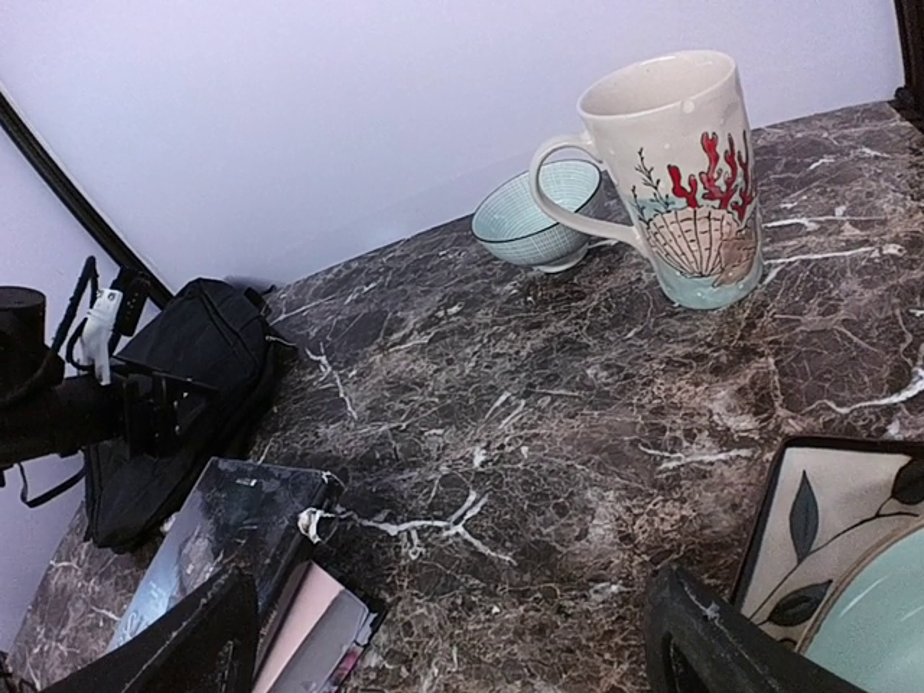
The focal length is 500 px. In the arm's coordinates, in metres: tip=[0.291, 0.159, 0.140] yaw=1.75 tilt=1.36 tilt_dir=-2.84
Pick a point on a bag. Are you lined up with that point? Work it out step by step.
Bag: at (173, 383)
Spot straight below the gripper: (605, 686)
Error right in the picture ≈ -0.256 m
Error up in the picture ≈ 0.207 m
Picture right, in the arm's axes = (cos(yaw), sin(yaw)) = (cos(1.75), sin(1.75)) = (-0.178, 0.984)
Picture up, in the arm's axes = (-sin(yaw), cos(yaw)) = (-0.984, -0.178)
Move = error right × picture right + error up × picture up = -0.256 × (-0.178, 0.984) + 0.207 × (-0.984, -0.178) = (-0.158, -0.289) m
New position = tip + move = (0.291, 0.159) + (-0.158, -0.289) = (0.133, -0.130) m
Length of the move = √((-0.158)² + (-0.289)²) = 0.329 m
Lined up (within 0.02 m)? 0.329 ≥ 0.02, so no
